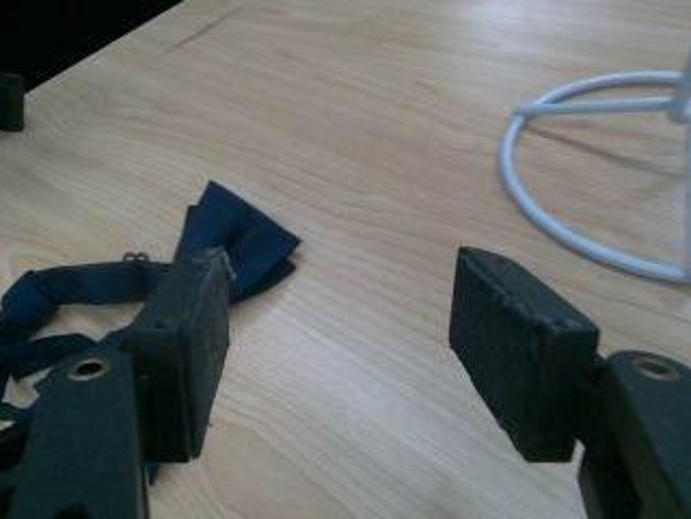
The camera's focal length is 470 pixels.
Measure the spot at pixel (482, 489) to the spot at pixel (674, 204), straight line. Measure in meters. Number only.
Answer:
0.144
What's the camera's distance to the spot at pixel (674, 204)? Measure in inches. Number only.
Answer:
8.0
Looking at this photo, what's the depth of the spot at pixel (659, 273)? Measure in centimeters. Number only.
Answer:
17.8
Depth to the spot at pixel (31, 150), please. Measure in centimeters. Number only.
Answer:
29.7
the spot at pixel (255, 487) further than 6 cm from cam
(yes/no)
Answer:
Yes
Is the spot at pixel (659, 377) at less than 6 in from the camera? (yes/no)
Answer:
Yes
